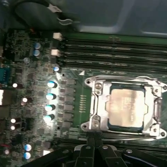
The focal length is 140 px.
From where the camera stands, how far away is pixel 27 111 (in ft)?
0.574

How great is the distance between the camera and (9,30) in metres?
0.187

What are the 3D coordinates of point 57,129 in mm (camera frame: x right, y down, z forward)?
(-32, 58, 172)

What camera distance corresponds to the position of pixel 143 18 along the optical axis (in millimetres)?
142

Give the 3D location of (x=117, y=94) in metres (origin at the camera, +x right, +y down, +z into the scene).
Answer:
(0.041, 0.014, 0.164)

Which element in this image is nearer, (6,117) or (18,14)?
(18,14)

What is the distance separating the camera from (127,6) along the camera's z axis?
0.127 metres

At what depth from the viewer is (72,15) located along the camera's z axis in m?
0.153

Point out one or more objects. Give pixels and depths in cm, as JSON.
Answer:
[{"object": "cpu", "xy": [127, 107], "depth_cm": 16.1}]

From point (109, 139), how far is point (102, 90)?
2.39 inches

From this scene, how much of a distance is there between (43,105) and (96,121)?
2.74 inches

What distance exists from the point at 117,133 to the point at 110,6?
138 mm

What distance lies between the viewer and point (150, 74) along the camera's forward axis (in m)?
0.170

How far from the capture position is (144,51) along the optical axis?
0.172 metres

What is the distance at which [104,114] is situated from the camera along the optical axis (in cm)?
16.3

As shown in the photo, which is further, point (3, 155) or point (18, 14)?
point (3, 155)
